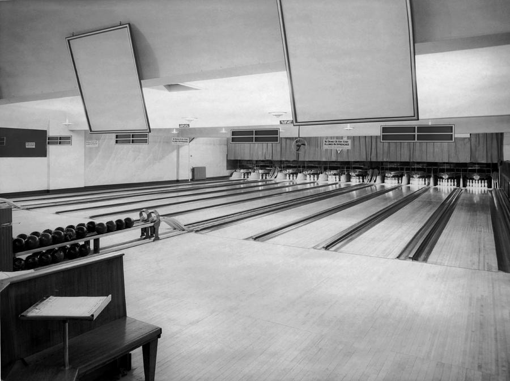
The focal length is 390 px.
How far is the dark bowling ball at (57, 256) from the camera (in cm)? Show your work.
Opposite edges: (58, 248), (58, 262)
Physical span ≈ 17.6 cm
Span in the image = 262 - 248 = 14 px
Depth = focal length × physical span / span in the image = 390 × 17.6 / 14 = 490.3 cm
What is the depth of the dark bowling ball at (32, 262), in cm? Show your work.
Opposite edges: (32, 254), (32, 269)
Physical span ≈ 17.7 cm
Span in the image = 269 - 254 = 15 px
Depth = focal length × physical span / span in the image = 390 × 17.7 / 15 = 460.2 cm
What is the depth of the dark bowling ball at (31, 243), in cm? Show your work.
Opposite edges: (32, 234), (32, 249)
Physical span ≈ 17.2 cm
Span in the image = 249 - 234 = 15 px
Depth = focal length × physical span / span in the image = 390 × 17.2 / 15 = 447.2 cm
